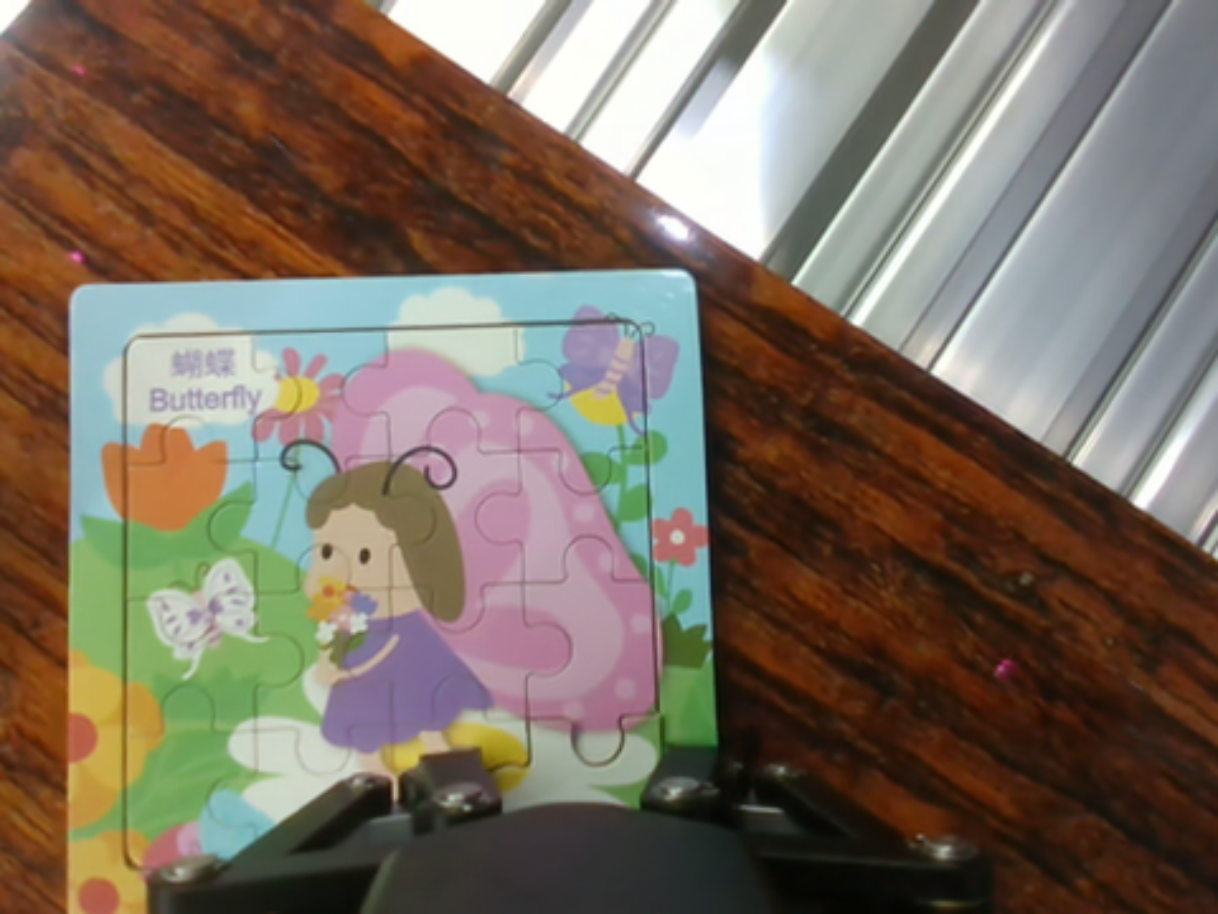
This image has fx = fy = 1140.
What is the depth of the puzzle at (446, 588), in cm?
26.4
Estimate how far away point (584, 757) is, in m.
0.265
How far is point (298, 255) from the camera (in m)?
0.279
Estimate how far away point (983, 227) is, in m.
0.286
